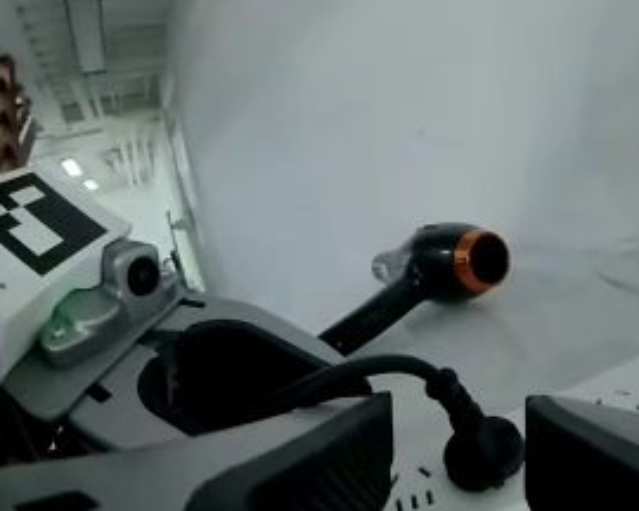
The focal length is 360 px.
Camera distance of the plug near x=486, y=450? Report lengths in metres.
0.120
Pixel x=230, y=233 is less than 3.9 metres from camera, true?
yes
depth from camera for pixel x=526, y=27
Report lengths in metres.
0.357
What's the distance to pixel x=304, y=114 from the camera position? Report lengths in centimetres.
98.4
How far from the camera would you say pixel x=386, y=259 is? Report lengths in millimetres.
493
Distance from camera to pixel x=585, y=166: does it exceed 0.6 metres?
no
